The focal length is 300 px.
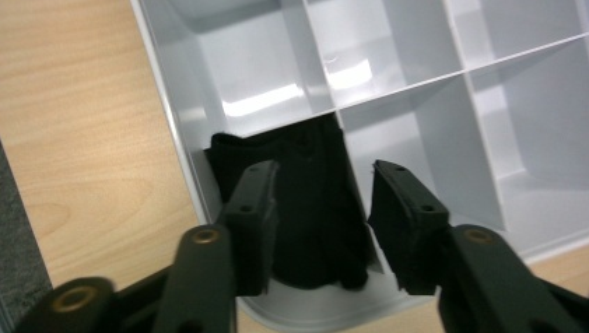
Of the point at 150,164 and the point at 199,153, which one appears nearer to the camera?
the point at 199,153

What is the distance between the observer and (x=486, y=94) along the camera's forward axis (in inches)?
7.58

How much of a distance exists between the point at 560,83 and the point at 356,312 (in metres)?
0.157

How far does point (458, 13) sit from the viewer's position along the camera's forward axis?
18.9 centimetres

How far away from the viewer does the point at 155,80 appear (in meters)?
0.102

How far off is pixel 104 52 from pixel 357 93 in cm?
15.0

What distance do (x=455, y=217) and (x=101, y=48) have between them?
0.733 ft

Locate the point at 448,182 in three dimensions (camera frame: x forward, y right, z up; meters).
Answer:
(0.173, 0.088, -0.009)

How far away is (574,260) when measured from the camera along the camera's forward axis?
0.208 meters

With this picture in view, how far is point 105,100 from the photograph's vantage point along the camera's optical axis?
17.5cm

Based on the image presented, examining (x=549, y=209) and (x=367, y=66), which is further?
(x=367, y=66)

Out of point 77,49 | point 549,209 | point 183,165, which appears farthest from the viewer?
point 77,49

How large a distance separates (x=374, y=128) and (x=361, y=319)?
0.113m

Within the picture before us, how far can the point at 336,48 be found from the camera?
18.3 cm

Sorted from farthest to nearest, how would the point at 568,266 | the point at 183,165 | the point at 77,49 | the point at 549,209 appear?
the point at 568,266, the point at 77,49, the point at 549,209, the point at 183,165

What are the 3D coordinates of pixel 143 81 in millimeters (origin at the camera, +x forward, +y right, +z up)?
(177, -88, 49)

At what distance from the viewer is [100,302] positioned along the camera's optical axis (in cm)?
5.2

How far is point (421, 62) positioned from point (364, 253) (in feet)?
0.347

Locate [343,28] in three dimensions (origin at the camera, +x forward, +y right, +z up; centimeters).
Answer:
(18.3, 3.0, 8.3)

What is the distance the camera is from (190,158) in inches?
4.27

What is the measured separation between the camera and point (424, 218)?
7.1 cm
